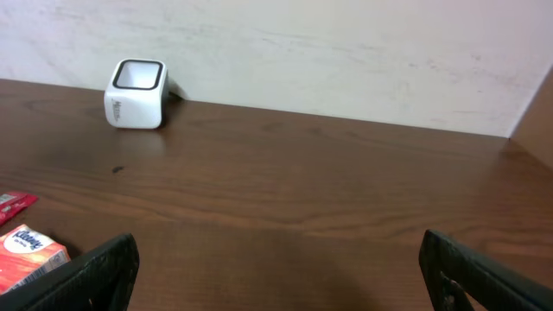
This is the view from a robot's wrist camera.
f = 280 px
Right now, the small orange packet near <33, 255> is 9.6in from the gripper tips.
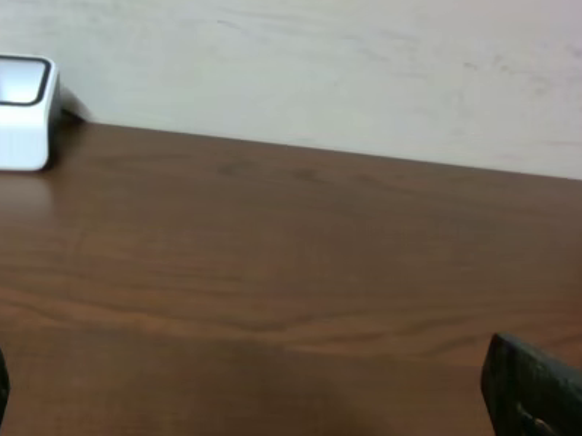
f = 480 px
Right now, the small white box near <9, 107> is 17.4in from the gripper tips.
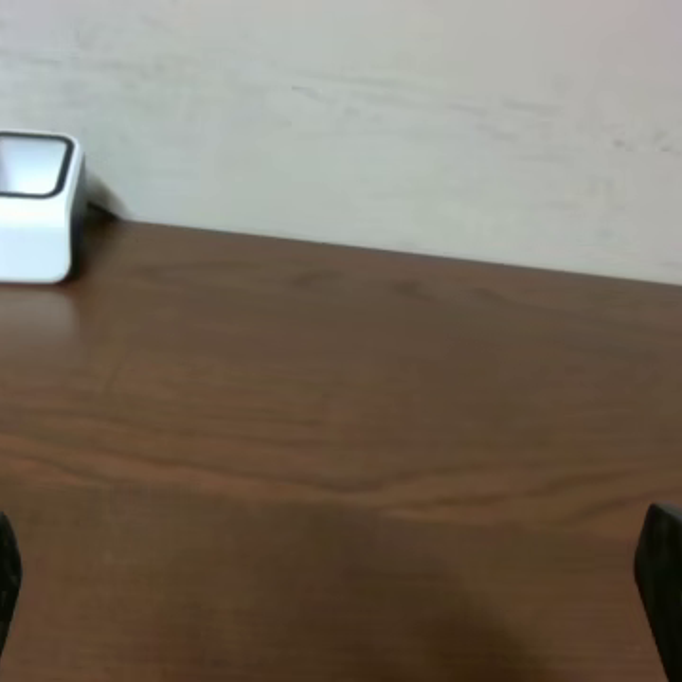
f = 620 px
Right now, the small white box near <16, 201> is 17.4in from the gripper tips.
